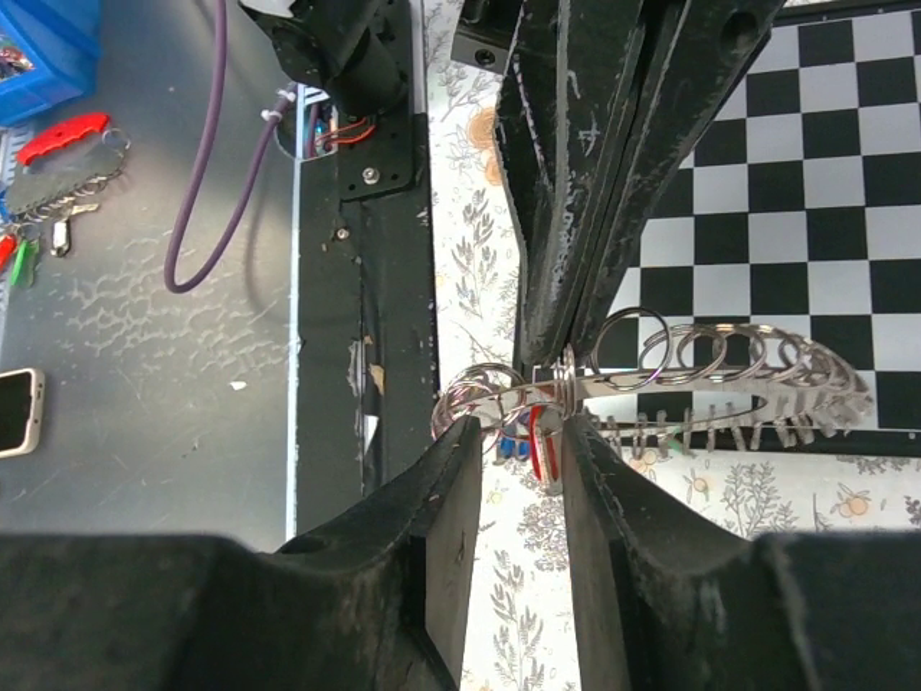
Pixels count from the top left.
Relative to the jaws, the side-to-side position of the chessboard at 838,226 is 20 cm right.
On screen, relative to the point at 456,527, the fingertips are higher.
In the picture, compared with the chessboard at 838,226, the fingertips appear lower.
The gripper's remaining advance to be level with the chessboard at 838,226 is 24 cm.
